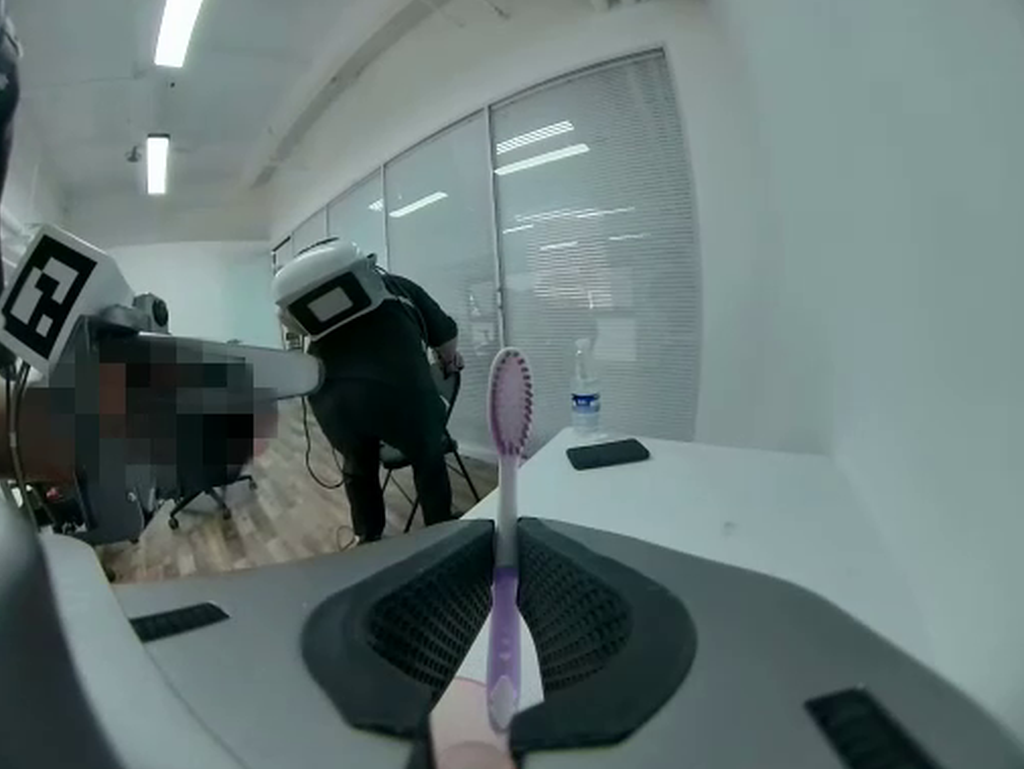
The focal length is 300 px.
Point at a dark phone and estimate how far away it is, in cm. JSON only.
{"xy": [627, 451], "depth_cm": 56.2}
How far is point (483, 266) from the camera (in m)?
1.821
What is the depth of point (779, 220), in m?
0.930
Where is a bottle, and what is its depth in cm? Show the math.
Position in the image: (587, 396)
Edges: (586, 339), (586, 433)
Size in the image = 433 - 339 = 94 px
Physical size ≈ 20.2 cm
Depth = focal length · physical size / size in the image = 300 · 20.2 / 94 = 64.5 cm
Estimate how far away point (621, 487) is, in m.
0.466
